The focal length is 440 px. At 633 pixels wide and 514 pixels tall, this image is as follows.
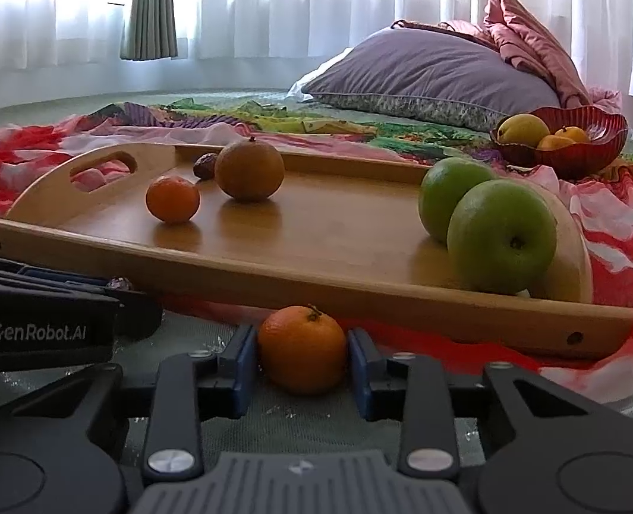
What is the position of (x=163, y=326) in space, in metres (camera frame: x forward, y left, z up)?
(0.186, 0.067, -0.031)

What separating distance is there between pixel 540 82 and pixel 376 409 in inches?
42.17

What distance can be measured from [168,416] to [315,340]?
0.067 meters

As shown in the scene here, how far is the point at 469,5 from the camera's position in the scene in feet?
4.736

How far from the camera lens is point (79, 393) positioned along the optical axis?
0.077m

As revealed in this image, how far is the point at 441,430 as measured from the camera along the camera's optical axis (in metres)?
0.067

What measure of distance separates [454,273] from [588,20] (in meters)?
1.764

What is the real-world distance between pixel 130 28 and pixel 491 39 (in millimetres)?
1396

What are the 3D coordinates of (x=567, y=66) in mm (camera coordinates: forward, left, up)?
(931, -652, 478)

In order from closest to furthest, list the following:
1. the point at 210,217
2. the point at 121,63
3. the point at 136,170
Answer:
the point at 210,217 < the point at 136,170 < the point at 121,63

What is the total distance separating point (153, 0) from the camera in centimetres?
153.9

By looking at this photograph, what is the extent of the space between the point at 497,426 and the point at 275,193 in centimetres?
29.6

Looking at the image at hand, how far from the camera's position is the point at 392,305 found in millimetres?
178

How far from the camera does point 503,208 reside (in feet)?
0.636

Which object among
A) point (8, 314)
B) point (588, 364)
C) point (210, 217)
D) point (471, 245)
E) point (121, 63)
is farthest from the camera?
point (121, 63)

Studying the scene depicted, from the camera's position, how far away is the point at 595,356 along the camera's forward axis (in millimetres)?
168

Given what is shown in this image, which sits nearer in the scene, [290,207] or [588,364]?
[588,364]

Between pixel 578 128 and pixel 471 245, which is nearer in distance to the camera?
pixel 471 245

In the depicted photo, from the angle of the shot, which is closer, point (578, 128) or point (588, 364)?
point (588, 364)

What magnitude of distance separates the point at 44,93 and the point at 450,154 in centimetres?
145.3

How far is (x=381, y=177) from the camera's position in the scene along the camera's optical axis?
406 millimetres

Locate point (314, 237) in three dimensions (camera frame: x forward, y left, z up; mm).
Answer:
(275, 1, 12)

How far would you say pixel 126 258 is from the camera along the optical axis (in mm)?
200
